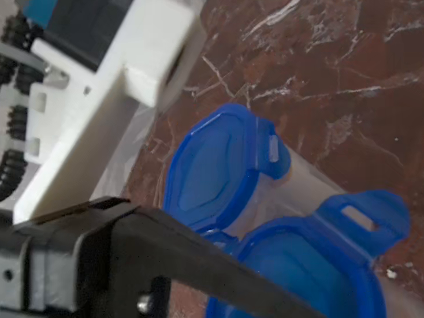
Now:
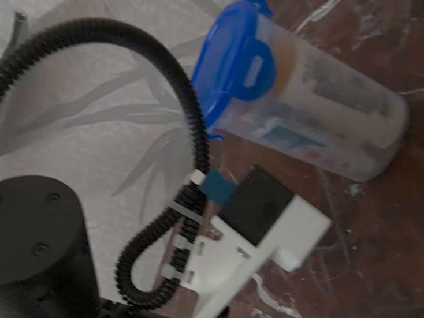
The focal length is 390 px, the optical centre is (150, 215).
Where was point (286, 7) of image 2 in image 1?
[240, 9]
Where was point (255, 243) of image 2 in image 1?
moved
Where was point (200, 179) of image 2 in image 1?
moved
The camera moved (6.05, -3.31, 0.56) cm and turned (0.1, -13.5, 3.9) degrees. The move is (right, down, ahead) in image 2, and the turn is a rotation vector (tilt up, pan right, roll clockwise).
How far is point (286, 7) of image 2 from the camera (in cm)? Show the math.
Same point in image 1: (240, 9)
Lens distortion: small, but non-square pixels can throw off triangulation
Depth ≈ 51.6 cm
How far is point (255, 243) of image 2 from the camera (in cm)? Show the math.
Same point in image 1: it moved, so can't triangulate
Depth ≈ 18.8 cm
